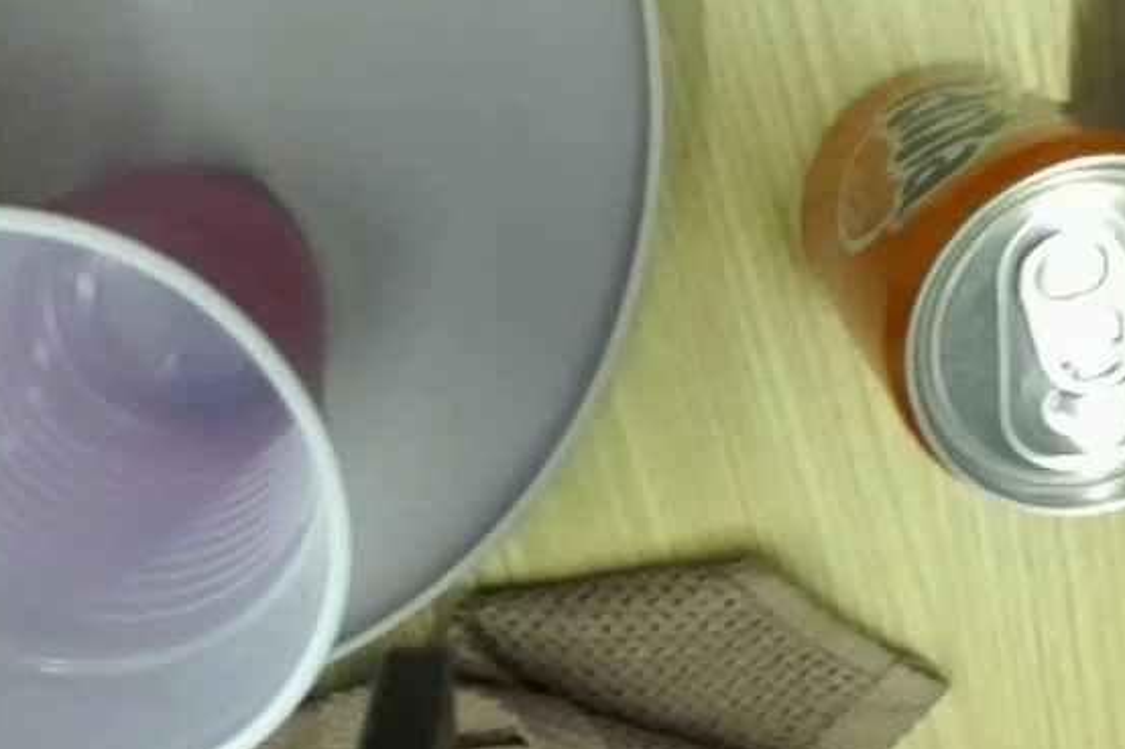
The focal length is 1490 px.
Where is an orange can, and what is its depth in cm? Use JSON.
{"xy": [1036, 261], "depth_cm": 21.0}
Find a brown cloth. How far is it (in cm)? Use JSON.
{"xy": [684, 715], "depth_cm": 34.7}
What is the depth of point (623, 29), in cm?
29.0
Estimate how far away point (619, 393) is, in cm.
32.5
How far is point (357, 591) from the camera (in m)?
0.335
